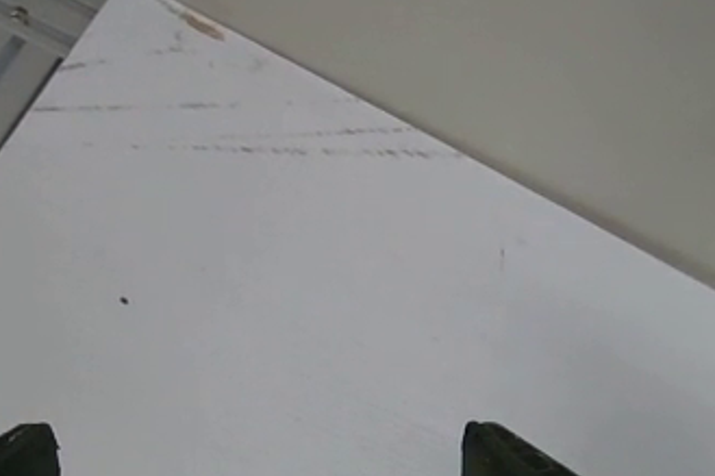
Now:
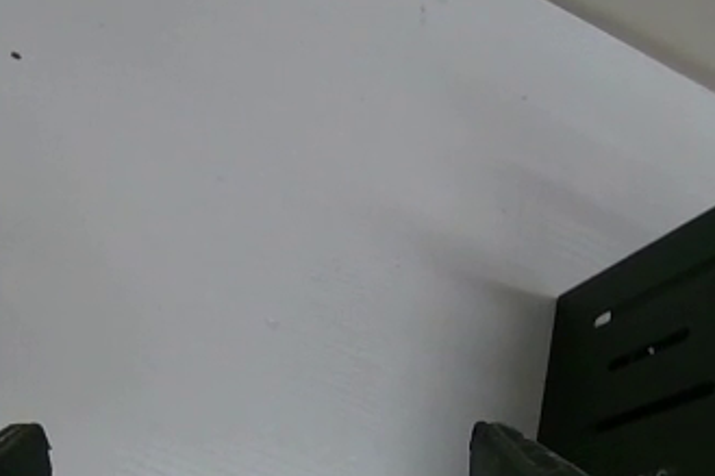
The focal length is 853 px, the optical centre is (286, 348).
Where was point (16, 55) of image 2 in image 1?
[124, 296]
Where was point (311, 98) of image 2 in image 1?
[390, 340]
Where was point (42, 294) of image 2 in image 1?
out of view
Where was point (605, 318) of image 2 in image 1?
out of view
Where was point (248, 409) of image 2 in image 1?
out of view
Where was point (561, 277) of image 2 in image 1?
out of view
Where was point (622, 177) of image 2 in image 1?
[694, 419]
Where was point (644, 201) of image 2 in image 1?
out of view
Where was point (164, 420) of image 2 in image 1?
out of view
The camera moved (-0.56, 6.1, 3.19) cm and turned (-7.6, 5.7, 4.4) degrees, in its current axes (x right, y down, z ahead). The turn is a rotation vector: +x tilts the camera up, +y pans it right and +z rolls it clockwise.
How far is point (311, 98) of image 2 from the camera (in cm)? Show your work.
In image 1: (390, 340)
Lens distortion: small
With the camera's turn undone = (390, 340) rotated by (7.6, -5.7, -4.4) degrees = (300, 222)
Disparity in y = 222 - 98 = 124 px
Pixels from centre = 222 - 348 = -126 px
Depth = (focal length × move down - pixels from centre × move ahead) / disparity = (853 × 6.1 - (-126) × 3.19) / 124 = (5203.3 - (-401.94)) / 124 = 5605.24 / 124 = 45.2 cm
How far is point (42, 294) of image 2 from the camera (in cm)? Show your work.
In image 1: out of view, so can't triangulate
Estimated depth ≈ 36.1 cm
